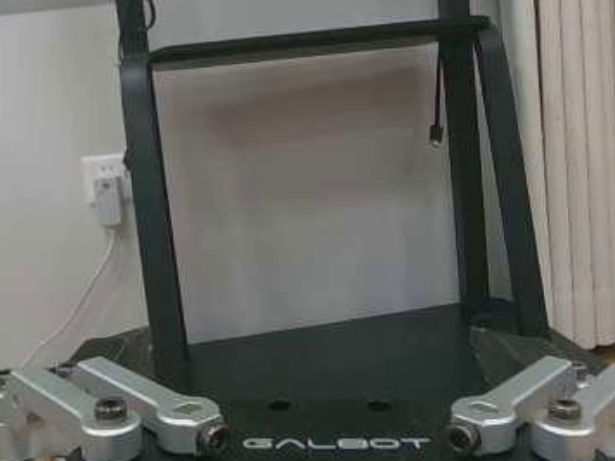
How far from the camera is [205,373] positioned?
3.551ft

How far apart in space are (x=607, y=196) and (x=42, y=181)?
0.959 metres

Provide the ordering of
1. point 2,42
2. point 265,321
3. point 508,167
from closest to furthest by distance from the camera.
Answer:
1. point 508,167
2. point 2,42
3. point 265,321

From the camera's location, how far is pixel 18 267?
1.186 meters

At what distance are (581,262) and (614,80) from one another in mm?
305

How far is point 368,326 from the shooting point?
120.7 centimetres

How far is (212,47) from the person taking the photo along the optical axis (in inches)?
34.60

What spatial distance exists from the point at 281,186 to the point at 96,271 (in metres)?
0.365

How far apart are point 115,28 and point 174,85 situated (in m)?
0.138

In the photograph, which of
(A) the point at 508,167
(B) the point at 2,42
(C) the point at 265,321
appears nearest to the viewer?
(A) the point at 508,167

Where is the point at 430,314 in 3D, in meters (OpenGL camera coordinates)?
(0.219, -0.148, -1.232)

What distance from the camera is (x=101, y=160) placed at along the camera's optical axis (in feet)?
3.809

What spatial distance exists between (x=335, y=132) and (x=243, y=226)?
9.27 inches

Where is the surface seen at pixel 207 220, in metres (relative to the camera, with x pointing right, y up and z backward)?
(-0.180, 0.018, -1.211)

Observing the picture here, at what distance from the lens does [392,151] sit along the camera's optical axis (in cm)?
123.0

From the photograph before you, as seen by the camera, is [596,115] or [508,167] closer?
[508,167]

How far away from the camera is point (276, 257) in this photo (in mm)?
1240

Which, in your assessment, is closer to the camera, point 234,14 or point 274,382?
point 274,382

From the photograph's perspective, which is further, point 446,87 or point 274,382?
point 446,87

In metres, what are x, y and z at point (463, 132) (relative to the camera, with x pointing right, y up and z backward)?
(0.259, 0.164, -1.129)

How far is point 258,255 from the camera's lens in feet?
4.055

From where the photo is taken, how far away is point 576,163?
1.120 m

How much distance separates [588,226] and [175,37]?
0.763 meters
